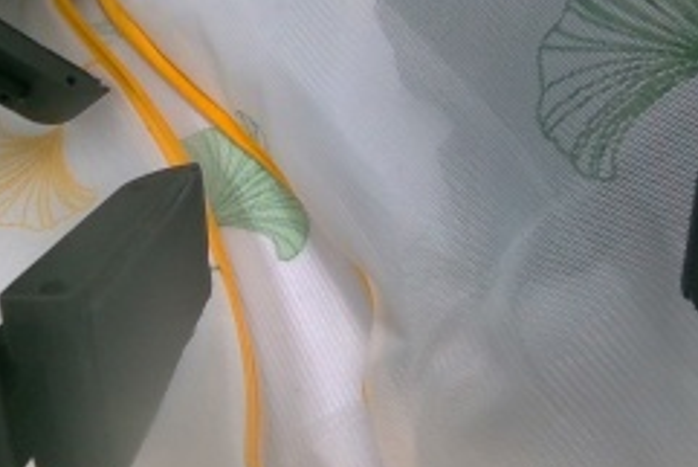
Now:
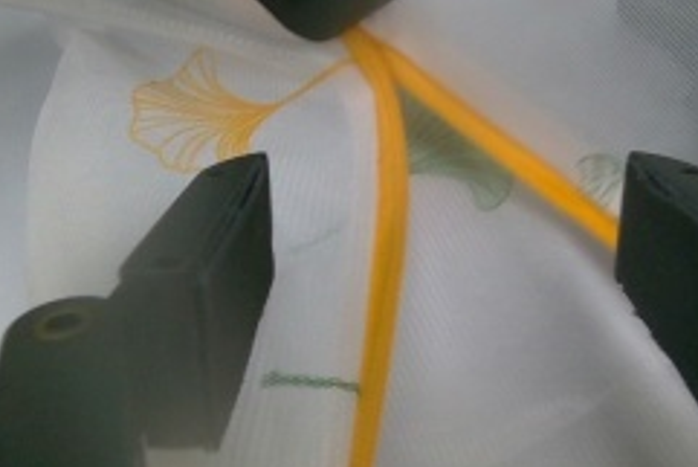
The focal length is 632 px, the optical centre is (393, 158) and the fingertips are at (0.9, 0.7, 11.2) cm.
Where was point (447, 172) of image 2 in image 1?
[248, 224]
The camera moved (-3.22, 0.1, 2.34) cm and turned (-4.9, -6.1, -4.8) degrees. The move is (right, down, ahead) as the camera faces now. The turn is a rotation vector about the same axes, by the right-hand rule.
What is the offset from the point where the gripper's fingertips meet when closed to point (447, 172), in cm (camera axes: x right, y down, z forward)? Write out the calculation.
Match in image 1: (248, 224)
Lens distortion: small
Corrected for the turn = (248, 224) rotated by (4.9, 6.1, 4.8) degrees = (315, 160)
Disparity in x = 315 - 447 = -132 px
Pixels from centre = 315 - 393 = -78 px
Depth = (focal length * move right - pixels from centre * move ahead) / disparity = (632 * (-3.22) - (-78) * 2.34) / (-132) = (-2035.04 - (-182.52)) / (-132) = -1852.52 / (-132) = 14.0 cm
Right of the camera = (x - centre x) * depth / focal length = (447 - 393) * 14.0 / 632 = 1.2 cm
Down from the camera = (y - centre y) * depth / focal length = (172 - 158) * 14.0 / 632 = 0.3 cm
From the fingertips = (right, down, depth) - fingertips = (1.2, 0.3, 14.0) - (0.9, 0.7, 11.2) = (0.3, -0.4, 2.8) cm
Between the fingers? no
